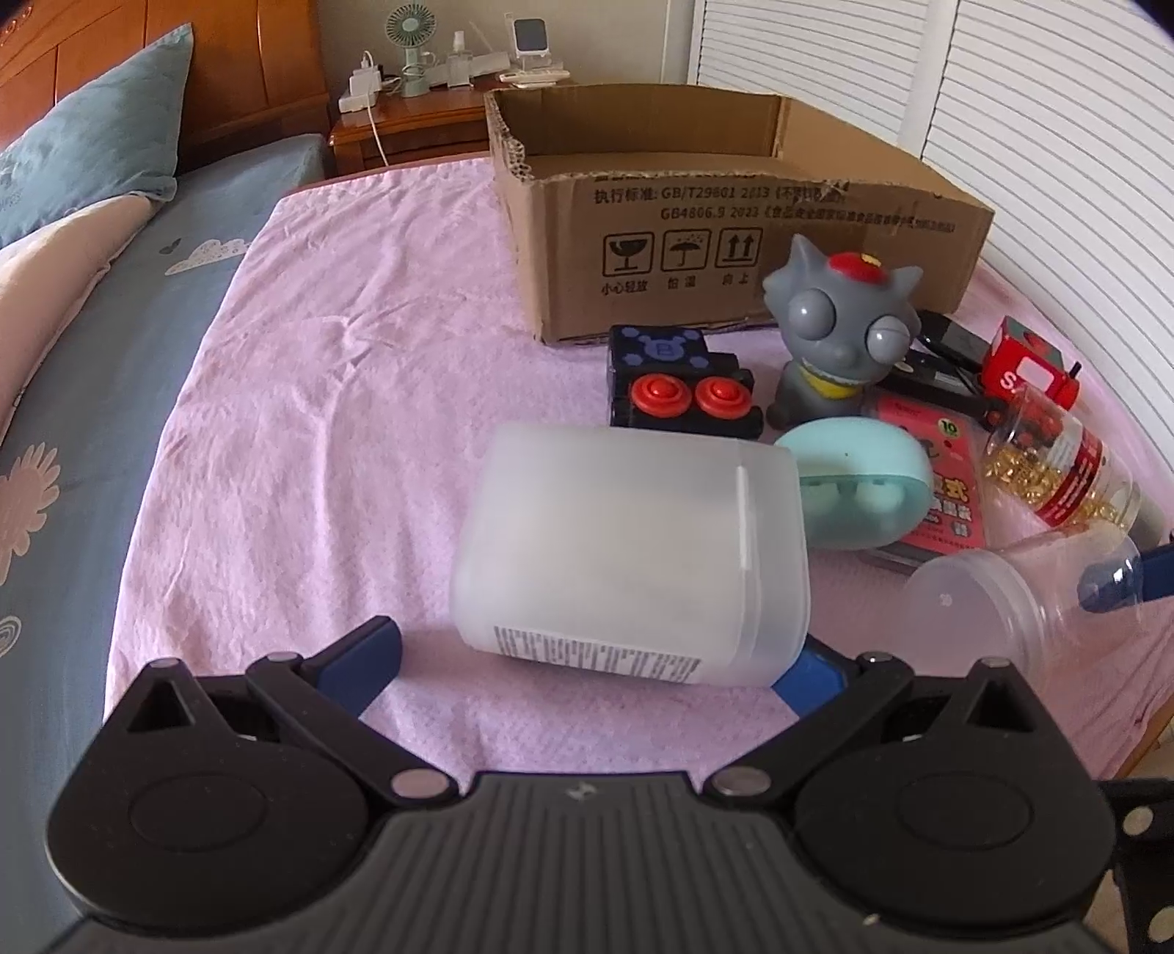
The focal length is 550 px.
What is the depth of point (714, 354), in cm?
19.1
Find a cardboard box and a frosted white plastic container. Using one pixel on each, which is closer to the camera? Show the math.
Cardboard box: pixel (654, 203), depth ≈ 17.9 cm
Frosted white plastic container: pixel (654, 555), depth ≈ 12.3 cm
Depths: 12.3 < 17.9
Closer to the camera: frosted white plastic container
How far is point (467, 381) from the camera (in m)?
0.215
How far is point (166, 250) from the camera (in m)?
0.499
